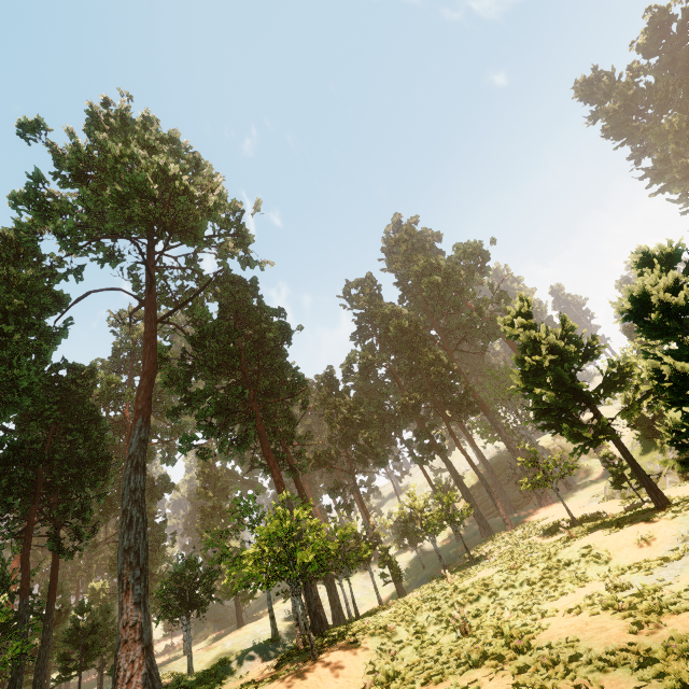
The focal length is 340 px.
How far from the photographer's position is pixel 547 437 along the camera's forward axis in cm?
6169

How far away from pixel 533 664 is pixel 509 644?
1.34 m

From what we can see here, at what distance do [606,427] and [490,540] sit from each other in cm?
2194

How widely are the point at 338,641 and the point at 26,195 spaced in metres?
34.3

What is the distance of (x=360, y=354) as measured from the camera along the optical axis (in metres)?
41.6

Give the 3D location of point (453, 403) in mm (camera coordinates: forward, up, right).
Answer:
(38062, -6483, 12073)

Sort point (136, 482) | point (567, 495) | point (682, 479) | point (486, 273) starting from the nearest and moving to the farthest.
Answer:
1. point (136, 482)
2. point (682, 479)
3. point (567, 495)
4. point (486, 273)

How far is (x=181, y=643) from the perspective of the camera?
186 ft

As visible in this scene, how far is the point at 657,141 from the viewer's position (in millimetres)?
63812

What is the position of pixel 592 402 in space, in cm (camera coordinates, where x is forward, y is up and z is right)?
(1590, -266, 1145)

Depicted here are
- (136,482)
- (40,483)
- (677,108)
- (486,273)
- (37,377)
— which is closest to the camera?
(136,482)

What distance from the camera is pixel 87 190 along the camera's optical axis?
85.1ft

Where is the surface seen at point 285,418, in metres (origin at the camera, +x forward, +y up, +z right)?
(28.34, -6.07, -4.83)

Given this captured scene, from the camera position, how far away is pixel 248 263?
34875 mm

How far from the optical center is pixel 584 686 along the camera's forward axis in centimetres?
622

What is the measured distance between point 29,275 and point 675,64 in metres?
106

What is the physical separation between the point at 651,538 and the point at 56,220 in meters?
34.9

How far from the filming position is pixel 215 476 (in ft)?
166

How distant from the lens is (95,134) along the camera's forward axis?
3125 centimetres

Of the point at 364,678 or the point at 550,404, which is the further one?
the point at 550,404

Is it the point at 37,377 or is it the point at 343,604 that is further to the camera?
the point at 343,604

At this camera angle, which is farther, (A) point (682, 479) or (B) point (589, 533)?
(A) point (682, 479)

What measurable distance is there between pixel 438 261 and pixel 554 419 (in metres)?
33.1
